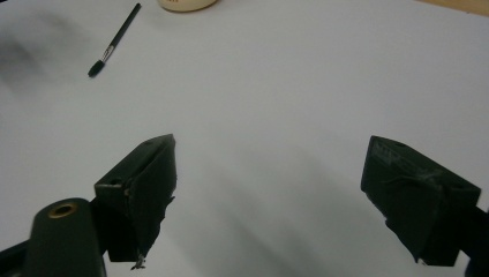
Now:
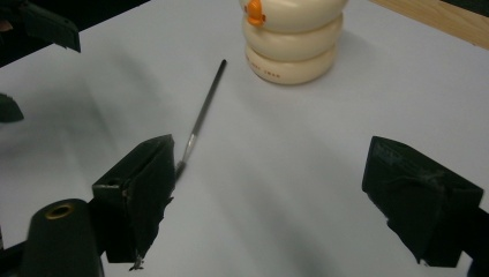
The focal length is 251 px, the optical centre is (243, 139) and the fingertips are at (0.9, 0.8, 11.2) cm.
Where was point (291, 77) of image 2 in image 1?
[189, 1]
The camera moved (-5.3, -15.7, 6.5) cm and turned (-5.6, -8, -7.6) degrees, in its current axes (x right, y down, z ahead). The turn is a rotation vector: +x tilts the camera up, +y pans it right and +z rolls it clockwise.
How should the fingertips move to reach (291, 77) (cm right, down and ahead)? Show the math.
In image 1: (189, 1)
Lens distortion: small
With the camera's turn undone = (189, 1) rotated by (5.6, 8, 7.6) degrees = (244, -34)
Parallax in y = -34 - 77 = -111 px
Pixels from centre = -34 - 139 = -173 px
Depth = (focal length × move down - pixels from centre × move ahead) / parallax = (251 × (-15.7) - (-173) × 6.5) / (-111) = (-3940.7 - (-1124.5)) / (-111) = -2816.2 / (-111) = 25.4 cm
Right of the camera = (x - centre x) × depth / focal length = (291 - 243) × 25.4 / 251 = 4.9 cm
Down from the camera = (y - centre y) × depth / focal length = (77 - 139) × 25.4 / 251 = -6.3 cm
Offset = (right, down, depth) - fingertips = (4.9, -6.3, 25.4) - (0.9, 0.8, 11.2) = (4.0, -7.1, 14.2) cm
Would closing now pinch that exact spot? no
